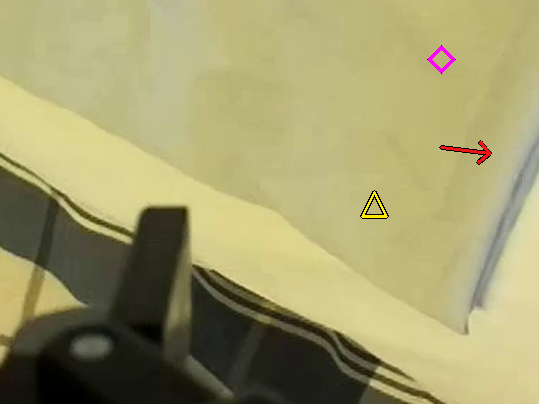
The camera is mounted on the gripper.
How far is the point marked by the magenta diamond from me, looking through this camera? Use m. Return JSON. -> {"result_m": 0.395}
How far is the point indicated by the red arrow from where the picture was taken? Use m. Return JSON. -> {"result_m": 0.409}
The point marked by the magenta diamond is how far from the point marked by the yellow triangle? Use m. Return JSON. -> {"result_m": 0.078}
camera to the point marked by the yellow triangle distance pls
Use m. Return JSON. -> {"result_m": 0.446}
